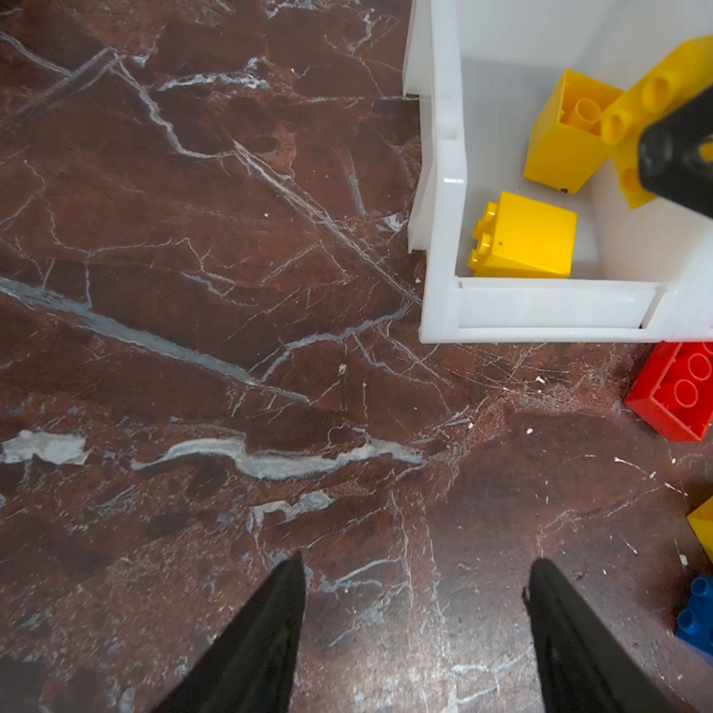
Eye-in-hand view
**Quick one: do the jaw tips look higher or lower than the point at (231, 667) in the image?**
higher

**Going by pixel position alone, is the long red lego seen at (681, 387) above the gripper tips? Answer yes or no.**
yes

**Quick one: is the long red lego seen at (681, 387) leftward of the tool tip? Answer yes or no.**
no

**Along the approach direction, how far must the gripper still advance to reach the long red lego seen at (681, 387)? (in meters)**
0.109

